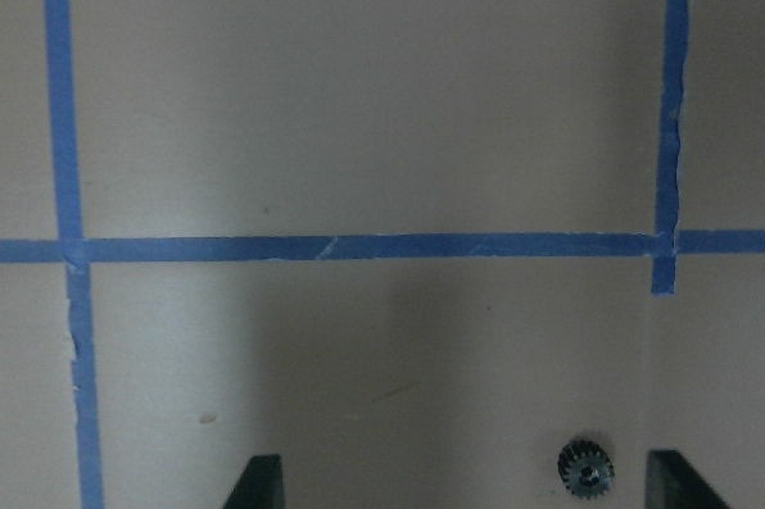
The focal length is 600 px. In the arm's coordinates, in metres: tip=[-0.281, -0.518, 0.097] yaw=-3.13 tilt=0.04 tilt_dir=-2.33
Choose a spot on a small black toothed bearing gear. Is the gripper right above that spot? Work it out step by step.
Small black toothed bearing gear: pixel (585, 467)
Spot straight below the gripper: (440, 368)
Error right in the image ≈ 0.062 m
Error up in the image ≈ -0.045 m
Image right, in the arm's axes = (cos(yaw), sin(yaw)) = (cos(-3.13), sin(-3.13)) = (-1.000, -0.012)
Image up, in the arm's axes = (-sin(yaw), cos(yaw)) = (0.012, -1.000)
Move = error right × image right + error up × image up = 0.062 × (-1.000, -0.012) + (-0.045) × (0.012, -1.000) = (-0.063, 0.044) m
New position = tip + move = (-0.281, -0.518) + (-0.063, 0.044) = (-0.344, -0.474) m
Length of the move = √((-0.063)² + 0.044²) = 0.077 m
Lined up (within 0.02 m)? 0.077 ≥ 0.02, so no
